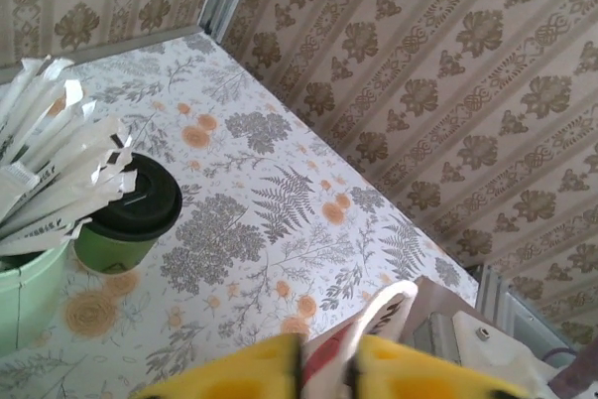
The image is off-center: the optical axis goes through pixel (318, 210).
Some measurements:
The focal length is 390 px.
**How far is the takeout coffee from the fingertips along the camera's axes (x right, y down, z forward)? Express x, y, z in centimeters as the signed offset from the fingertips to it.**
(-15.7, -1.7, 21.4)

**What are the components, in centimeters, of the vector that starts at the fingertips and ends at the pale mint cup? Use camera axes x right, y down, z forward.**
(-18.6, 1.6, 14.9)

